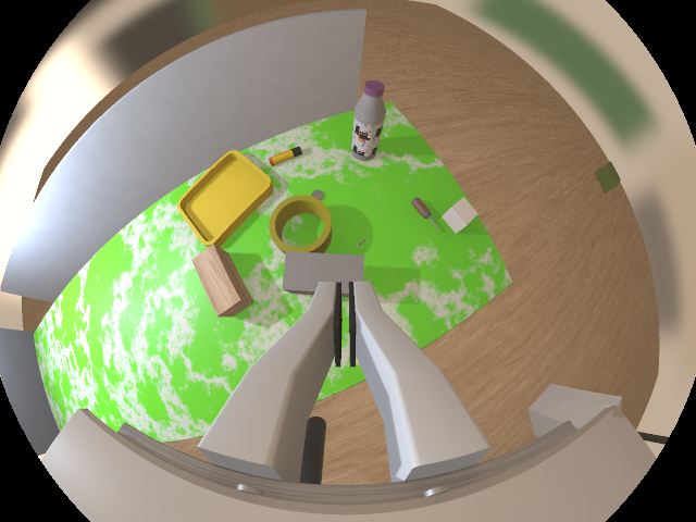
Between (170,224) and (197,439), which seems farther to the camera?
(197,439)

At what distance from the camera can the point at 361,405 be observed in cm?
86.5

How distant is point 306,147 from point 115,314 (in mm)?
576

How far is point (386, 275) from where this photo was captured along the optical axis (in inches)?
14.44

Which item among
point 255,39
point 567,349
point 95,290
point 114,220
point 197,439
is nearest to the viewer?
point 255,39

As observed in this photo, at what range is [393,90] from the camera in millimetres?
1311

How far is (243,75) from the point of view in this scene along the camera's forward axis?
375 mm

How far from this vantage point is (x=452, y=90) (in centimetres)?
137.8

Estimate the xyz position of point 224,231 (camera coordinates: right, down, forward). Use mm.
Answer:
(-209, -51, 346)

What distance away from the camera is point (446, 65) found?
4.911 feet

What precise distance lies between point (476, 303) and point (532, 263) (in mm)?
1119

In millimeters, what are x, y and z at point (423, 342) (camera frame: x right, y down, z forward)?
(124, 133, 344)

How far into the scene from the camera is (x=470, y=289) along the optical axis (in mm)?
368

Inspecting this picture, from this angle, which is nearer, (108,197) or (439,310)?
(439,310)

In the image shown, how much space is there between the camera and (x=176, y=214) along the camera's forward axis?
0.37 metres

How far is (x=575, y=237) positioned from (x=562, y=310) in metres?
0.64

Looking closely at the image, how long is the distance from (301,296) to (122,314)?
1.417ft
